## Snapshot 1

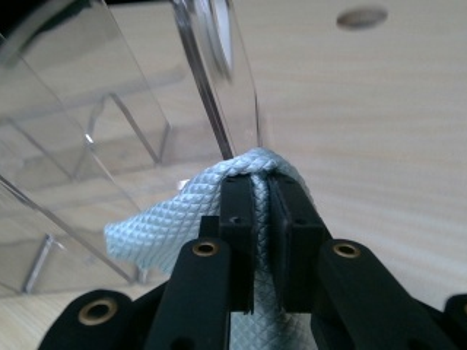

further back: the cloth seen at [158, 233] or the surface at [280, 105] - The surface at [280, 105]
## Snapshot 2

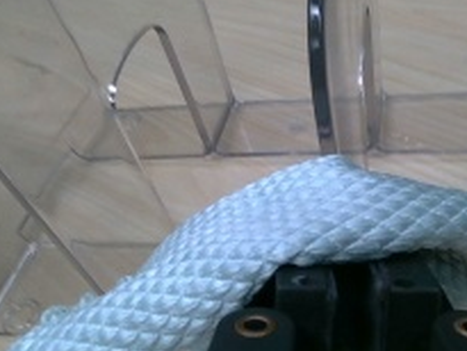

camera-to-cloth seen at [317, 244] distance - 8.1 centimetres
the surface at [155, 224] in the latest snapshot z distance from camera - 23.1 centimetres
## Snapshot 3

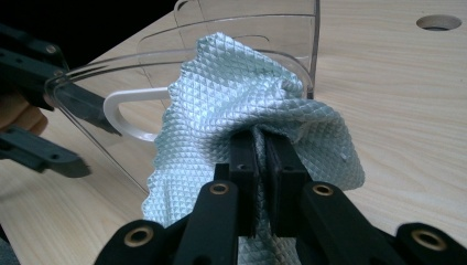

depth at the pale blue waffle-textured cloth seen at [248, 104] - 8.9 centimetres
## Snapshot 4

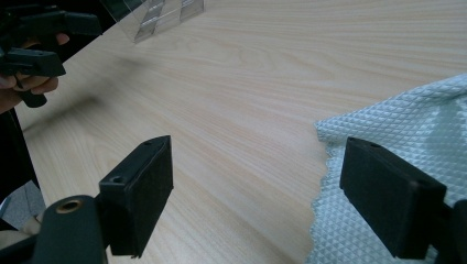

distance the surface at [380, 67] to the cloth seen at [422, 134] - 8.7 centimetres
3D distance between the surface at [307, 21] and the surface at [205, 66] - 12.5 centimetres
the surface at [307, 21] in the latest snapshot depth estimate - 26.1 centimetres
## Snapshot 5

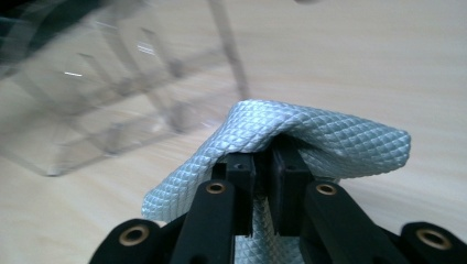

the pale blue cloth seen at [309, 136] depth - 8.6 centimetres
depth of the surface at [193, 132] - 25.5 centimetres
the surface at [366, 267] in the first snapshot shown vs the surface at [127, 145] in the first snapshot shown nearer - The surface at [366, 267] in the first snapshot shown
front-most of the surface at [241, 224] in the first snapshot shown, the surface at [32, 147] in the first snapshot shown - The surface at [241, 224] in the first snapshot shown
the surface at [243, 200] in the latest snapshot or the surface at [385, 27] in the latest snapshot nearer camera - The surface at [243, 200] in the latest snapshot
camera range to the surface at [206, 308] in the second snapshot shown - 8.3 centimetres
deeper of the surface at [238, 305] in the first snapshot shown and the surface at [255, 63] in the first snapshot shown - The surface at [255, 63] in the first snapshot shown
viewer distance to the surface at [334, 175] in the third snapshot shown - 11.0 centimetres
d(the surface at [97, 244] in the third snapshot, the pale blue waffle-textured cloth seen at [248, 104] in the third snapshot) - 20.4 centimetres
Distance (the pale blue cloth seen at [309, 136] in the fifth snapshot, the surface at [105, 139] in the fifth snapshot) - 27.5 centimetres
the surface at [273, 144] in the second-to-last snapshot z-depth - 17.3 centimetres
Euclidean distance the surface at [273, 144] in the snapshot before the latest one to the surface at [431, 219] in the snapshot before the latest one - 11.4 centimetres
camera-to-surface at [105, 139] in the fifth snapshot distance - 29.0 centimetres
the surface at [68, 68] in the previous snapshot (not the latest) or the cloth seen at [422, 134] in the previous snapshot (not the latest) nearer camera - The cloth seen at [422, 134] in the previous snapshot (not the latest)
